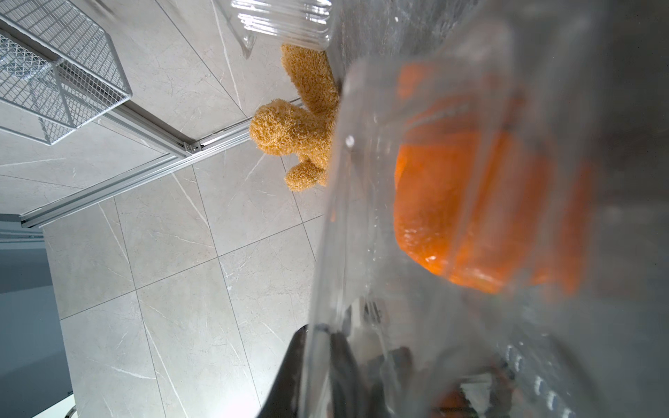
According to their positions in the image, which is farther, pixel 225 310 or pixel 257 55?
pixel 225 310

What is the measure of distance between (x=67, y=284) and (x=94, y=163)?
36.1cm

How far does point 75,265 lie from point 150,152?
394 millimetres

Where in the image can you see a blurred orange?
(470, 217)

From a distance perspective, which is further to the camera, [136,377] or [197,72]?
[136,377]

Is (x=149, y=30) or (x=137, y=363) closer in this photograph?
(x=149, y=30)

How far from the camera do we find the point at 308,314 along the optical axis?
602 mm

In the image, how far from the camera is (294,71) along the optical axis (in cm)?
37.4

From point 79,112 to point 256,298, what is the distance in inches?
18.95

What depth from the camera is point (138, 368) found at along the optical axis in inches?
24.59

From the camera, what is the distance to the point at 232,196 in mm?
649

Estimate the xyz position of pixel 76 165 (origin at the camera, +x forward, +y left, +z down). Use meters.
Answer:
(0.552, 0.580, -0.097)

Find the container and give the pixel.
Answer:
[362,253]

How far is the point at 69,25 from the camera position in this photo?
26.5 cm

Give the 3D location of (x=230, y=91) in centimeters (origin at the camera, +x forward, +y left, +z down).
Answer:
(51.5, 20.1, -24.2)

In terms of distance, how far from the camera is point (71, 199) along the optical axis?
0.666m

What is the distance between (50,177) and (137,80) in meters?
0.381

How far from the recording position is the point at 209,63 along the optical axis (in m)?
0.432

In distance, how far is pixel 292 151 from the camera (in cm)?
36.5
